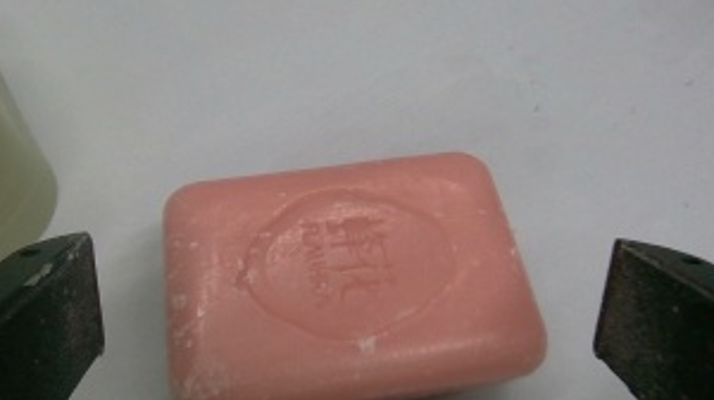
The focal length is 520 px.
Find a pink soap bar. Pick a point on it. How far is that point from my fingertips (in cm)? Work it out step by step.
Where the fingertips would meet: at (339, 258), depth: about 11.4 cm
Pink soap bar: at (348, 296), depth: about 10.3 cm
Ahead = object depth - fingertip depth = 10.3 - 11.4 = -1.1 cm
Right of the fingertips: about 0.1 cm
Down from the fingertips: about 0.7 cm
Total distance = sqrt(ahead^2 + right^2 + down^2) = sqrt((-1.1)^2 + 0.1^2 + 0.7^2) = 1.3 cm
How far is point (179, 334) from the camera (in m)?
0.100
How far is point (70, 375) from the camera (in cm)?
8.3
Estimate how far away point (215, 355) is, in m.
0.098
